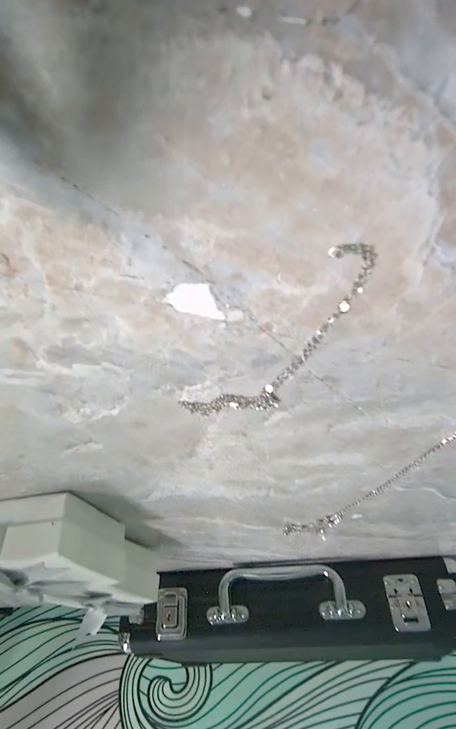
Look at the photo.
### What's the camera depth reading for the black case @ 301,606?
41.8cm

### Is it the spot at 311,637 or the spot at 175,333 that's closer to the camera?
The spot at 175,333

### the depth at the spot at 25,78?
8.4cm

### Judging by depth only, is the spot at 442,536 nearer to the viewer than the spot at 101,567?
No

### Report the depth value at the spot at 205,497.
28.9cm

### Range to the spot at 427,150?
10.2cm

